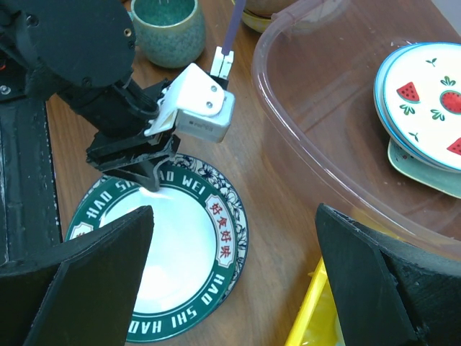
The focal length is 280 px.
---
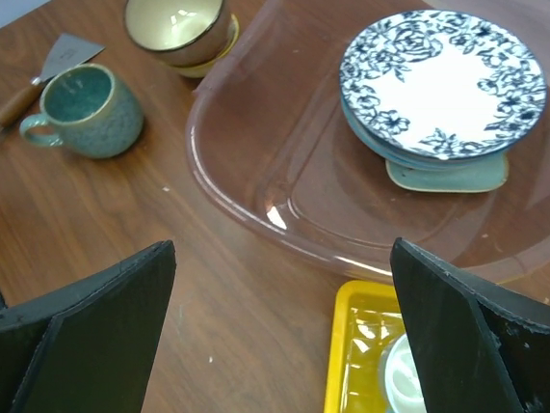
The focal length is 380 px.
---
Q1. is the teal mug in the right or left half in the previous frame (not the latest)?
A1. left

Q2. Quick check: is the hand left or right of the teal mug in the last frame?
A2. right

